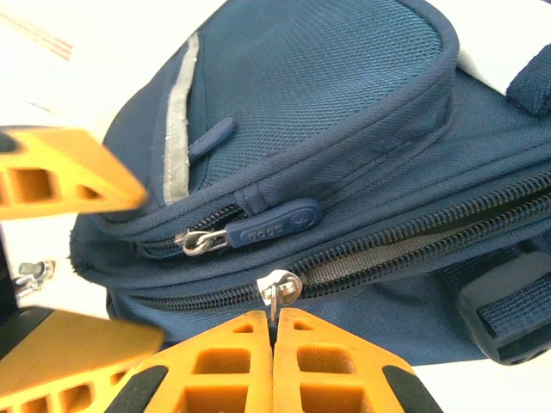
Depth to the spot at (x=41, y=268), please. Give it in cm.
48.2 cm

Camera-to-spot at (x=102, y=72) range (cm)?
52.6 cm

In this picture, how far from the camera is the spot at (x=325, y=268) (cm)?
10.1 cm

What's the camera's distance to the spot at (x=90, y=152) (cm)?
11.0 cm

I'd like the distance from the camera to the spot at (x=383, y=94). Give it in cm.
9.8 cm

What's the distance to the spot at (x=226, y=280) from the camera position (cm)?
11.0 cm

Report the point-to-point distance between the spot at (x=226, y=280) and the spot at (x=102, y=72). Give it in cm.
53.9 cm

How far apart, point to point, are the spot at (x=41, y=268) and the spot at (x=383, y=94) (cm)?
54.4 cm

